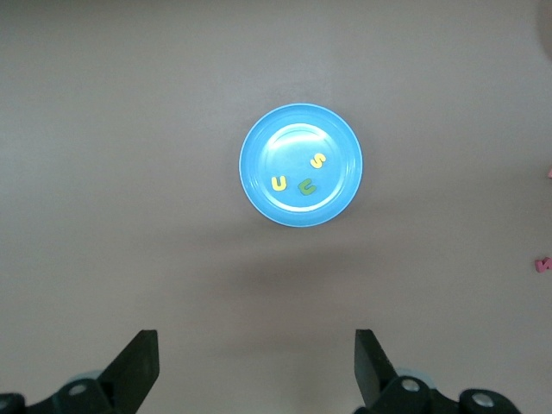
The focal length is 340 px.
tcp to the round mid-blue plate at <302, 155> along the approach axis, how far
Approximately 399 mm.
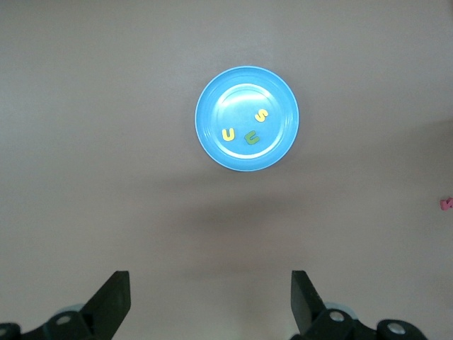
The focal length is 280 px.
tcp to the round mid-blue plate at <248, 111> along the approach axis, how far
Approximately 386 mm.
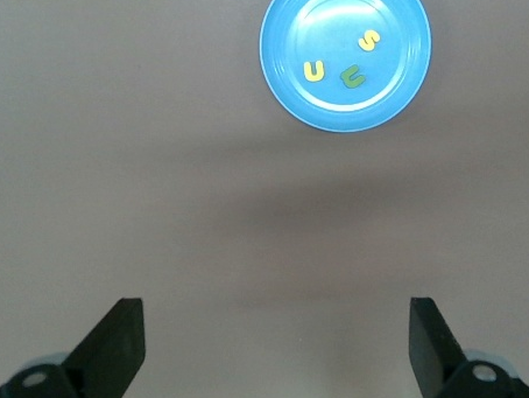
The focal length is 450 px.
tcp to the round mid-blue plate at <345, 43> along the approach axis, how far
Approximately 387 mm.
